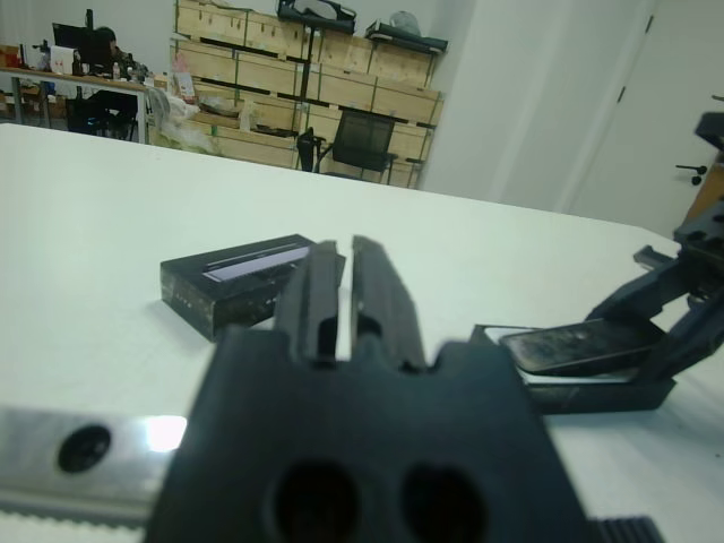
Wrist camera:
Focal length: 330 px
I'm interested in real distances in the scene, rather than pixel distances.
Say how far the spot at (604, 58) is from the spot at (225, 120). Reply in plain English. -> Around 3.09 m, point to point.
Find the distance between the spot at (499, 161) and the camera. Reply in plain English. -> Looks like 2.92 m.
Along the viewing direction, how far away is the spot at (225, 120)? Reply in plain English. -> Close to 2.73 m.
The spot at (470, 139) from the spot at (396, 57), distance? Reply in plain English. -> Roughly 1.00 m in a straight line.
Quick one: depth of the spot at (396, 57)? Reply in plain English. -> Roughly 2.97 m.
